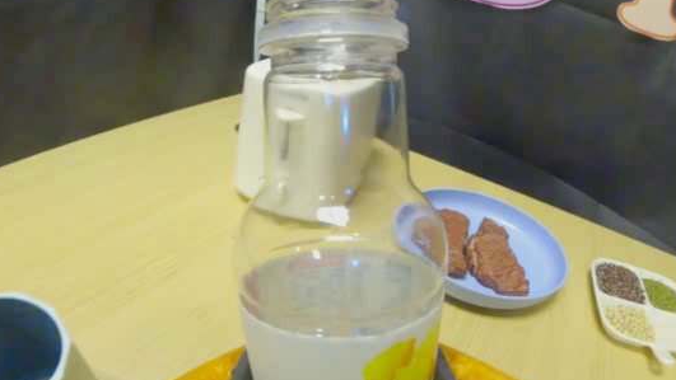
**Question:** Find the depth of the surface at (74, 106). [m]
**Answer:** 0.63

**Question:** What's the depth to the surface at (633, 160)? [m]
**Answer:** 0.61

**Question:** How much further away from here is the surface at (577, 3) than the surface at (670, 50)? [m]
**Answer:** 0.08

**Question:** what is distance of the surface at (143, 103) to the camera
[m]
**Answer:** 0.77

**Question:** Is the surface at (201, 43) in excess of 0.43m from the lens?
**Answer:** Yes

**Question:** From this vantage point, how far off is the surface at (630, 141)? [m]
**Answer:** 0.60

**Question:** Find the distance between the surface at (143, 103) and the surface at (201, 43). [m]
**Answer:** 0.20

